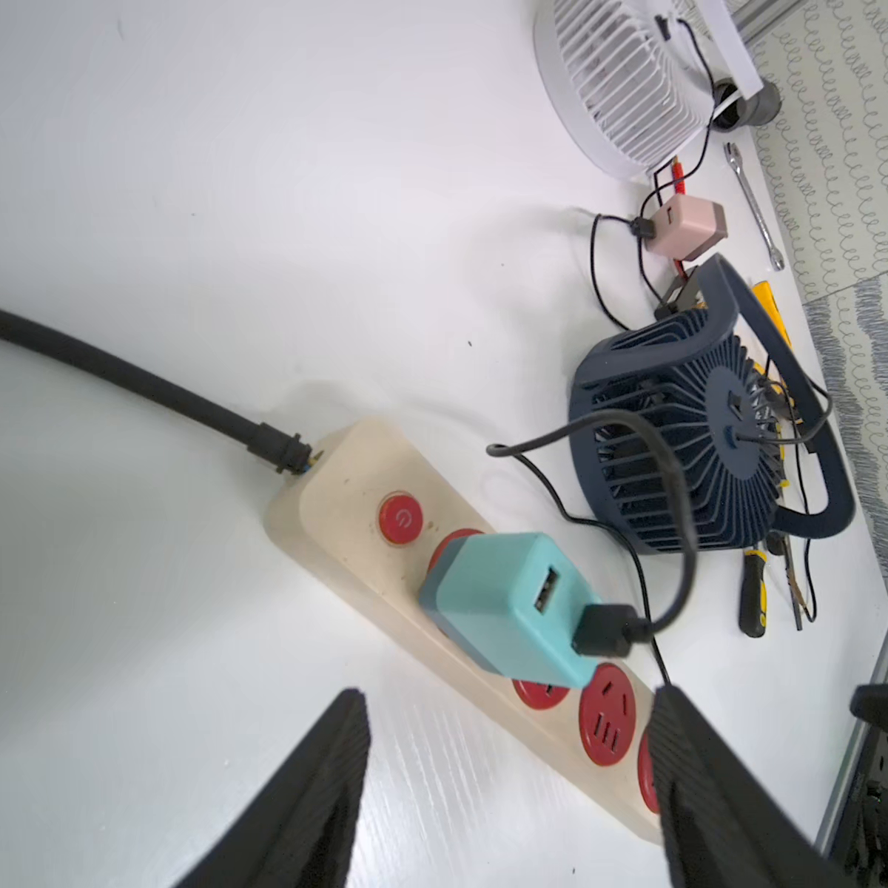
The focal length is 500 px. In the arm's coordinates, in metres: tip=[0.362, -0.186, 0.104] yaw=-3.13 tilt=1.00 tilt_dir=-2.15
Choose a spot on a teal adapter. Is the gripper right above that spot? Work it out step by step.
Teal adapter: pixel (507, 596)
Spot straight below the gripper: (318, 666)
Offset right in the image ≈ 0.021 m
Offset up in the image ≈ 0.020 m
Image right, in the arm's axes = (cos(yaw), sin(yaw)) = (cos(-3.13), sin(-3.13)) = (-1.000, -0.012)
Image up, in the arm's axes = (-sin(yaw), cos(yaw)) = (0.012, -1.000)
Move = offset right × image right + offset up × image up = 0.021 × (-1.000, -0.012) + 0.020 × (0.012, -1.000) = (-0.021, -0.020) m
Goal = tip + move = (0.362, -0.186) + (-0.021, -0.020) = (0.341, -0.206) m
Length of the move = √((-0.021)² + (-0.020)²) = 0.029 m
Lined up (within 0.02 m)? 0.029 ≥ 0.02, so no
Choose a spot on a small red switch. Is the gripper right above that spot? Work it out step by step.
Small red switch: pixel (398, 516)
Spot straight below the gripper: (318, 666)
Offset right in the image ≈ 0.011 m
Offset up in the image ≈ 0.045 m
Image right, in the arm's axes = (cos(yaw), sin(yaw)) = (cos(-3.13), sin(-3.13)) = (-1.000, -0.012)
Image up, in the arm's axes = (-sin(yaw), cos(yaw)) = (0.012, -1.000)
Move = offset right × image right + offset up × image up = 0.011 × (-1.000, -0.012) + 0.045 × (0.012, -1.000) = (-0.010, -0.045) m
Goal = tip + move = (0.362, -0.186) + (-0.010, -0.045) = (0.352, -0.231) m
Length of the move = √((-0.010)² + (-0.045)²) = 0.046 m
Lined up (within 0.02 m)? 0.046 ≥ 0.02, so no
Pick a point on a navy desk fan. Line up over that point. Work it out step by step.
Navy desk fan: pixel (690, 356)
Spot straight below the gripper: (318, 666)
Offset right in the image ≈ 0.119 m
Offset up in the image ≈ 0.114 m
Image right, in the arm's axes = (cos(yaw), sin(yaw)) = (cos(-3.13), sin(-3.13)) = (-1.000, -0.012)
Image up, in the arm's axes = (-sin(yaw), cos(yaw)) = (0.012, -1.000)
Move = offset right × image right + offset up × image up = 0.119 × (-1.000, -0.012) + 0.114 × (0.012, -1.000) = (-0.118, -0.115) m
Goal = tip + move = (0.362, -0.186) + (-0.118, -0.115) = (0.244, -0.301) m
Length of the move = √((-0.118)² + (-0.115)²) = 0.165 m
Already lined up (within 0.02 m)? 0.165 ≥ 0.02, so no
